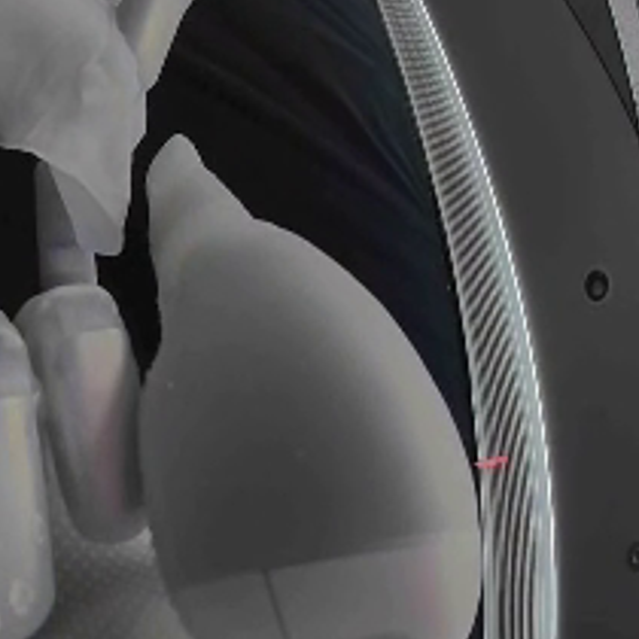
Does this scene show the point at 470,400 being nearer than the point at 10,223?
No

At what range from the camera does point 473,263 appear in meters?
1.60

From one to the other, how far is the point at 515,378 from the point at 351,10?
4.504ft

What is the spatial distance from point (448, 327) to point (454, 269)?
213 mm

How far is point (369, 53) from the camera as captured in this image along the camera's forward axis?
1676 mm

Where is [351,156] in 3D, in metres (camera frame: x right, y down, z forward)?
(0.116, -0.404, 1.289)

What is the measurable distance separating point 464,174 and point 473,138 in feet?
0.42

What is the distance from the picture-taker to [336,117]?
1.29m

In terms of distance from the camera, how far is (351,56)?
152.3 cm

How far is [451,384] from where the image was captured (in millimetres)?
1457

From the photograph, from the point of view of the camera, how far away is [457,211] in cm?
165.6

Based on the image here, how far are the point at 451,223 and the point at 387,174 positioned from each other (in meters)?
0.37

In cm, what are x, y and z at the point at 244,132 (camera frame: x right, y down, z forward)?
(-16.3, -35.7, 93.1)

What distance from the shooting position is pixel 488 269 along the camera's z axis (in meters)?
1.56

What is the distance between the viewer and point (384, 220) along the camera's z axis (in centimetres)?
135.2

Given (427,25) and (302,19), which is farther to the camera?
(427,25)

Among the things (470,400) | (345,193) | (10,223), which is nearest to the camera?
(10,223)

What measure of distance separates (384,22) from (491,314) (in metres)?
1.29

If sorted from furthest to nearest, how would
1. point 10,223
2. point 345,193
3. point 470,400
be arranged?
1. point 470,400
2. point 345,193
3. point 10,223

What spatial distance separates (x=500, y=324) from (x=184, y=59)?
4.174 feet

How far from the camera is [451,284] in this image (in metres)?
1.65

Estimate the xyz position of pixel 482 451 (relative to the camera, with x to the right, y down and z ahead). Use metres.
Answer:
(0.599, 0.372, 1.466)
